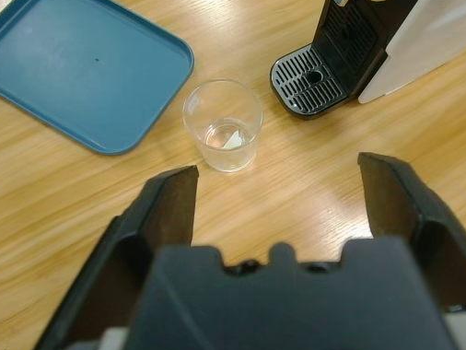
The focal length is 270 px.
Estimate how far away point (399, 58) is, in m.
0.27
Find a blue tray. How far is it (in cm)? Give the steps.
Position in the image: (70, 55)
Edges: (44, 120), (113, 2)
Size in pixels = sqrt((113 - 44)^2 + (120 - 2)^2) = 137 px
Physical size: about 17.3 cm
Depth = focal length * physical size / size in pixels = 270 * 17.3 / 137 = 34.1 cm
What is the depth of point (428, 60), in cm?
32.4
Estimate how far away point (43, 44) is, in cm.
32.6
